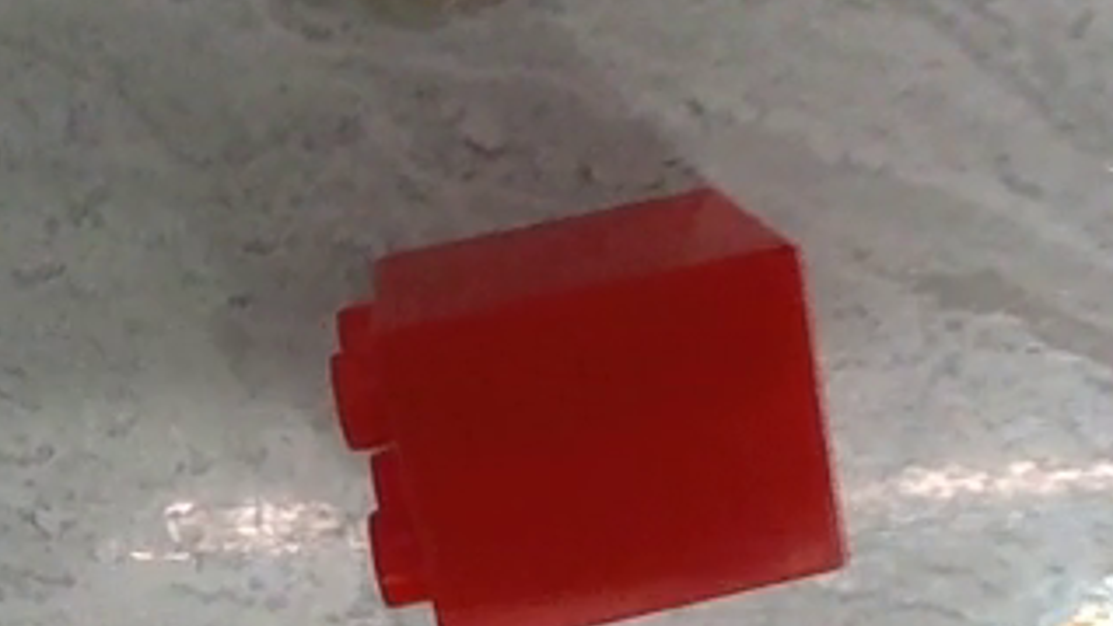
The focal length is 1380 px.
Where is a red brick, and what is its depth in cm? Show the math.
Pixel: (603, 414)
Endpoints: (369, 469), (817, 372)
Size in the image = √((817 − 369)² + (469 − 372)²) = 458 px
True size ≈ 4.2 cm
Distance from the camera = focal length × true size / size in the image = 1380 × 4.2 / 458 = 12.7 cm
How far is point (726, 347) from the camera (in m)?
0.122
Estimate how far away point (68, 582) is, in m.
0.151
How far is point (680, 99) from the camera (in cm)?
14.9
